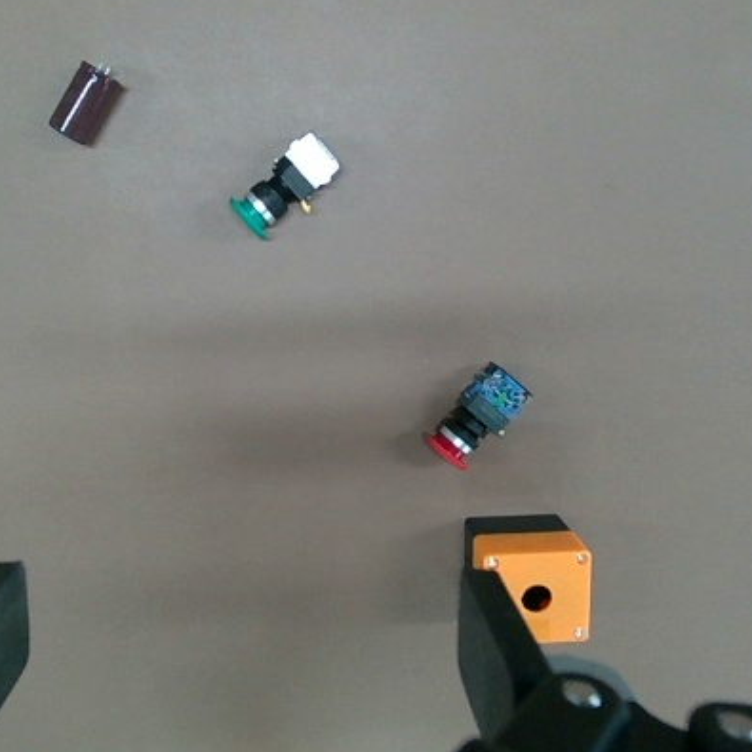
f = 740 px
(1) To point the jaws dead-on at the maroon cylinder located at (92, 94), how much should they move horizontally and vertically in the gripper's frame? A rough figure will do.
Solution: left 13 centimeters / up 17 centimeters
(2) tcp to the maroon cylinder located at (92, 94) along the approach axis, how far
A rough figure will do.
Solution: 36 centimeters
